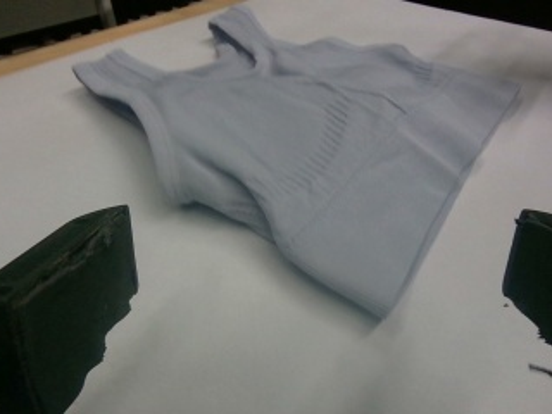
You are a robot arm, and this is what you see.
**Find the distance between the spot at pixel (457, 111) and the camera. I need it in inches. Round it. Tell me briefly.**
In camera coordinates, the spot at pixel (457, 111) has a depth of 12 inches.

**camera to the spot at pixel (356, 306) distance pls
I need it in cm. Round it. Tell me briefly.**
The spot at pixel (356, 306) lies at roughly 19 centimetres from the camera.

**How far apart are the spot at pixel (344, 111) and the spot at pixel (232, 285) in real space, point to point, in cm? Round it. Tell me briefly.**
The spot at pixel (344, 111) and the spot at pixel (232, 285) are 15 centimetres apart.

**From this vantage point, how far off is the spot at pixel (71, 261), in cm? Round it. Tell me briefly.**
In camera coordinates, the spot at pixel (71, 261) has a depth of 7 centimetres.

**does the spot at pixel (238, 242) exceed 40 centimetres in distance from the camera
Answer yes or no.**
no

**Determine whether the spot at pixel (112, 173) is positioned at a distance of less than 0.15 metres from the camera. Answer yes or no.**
no

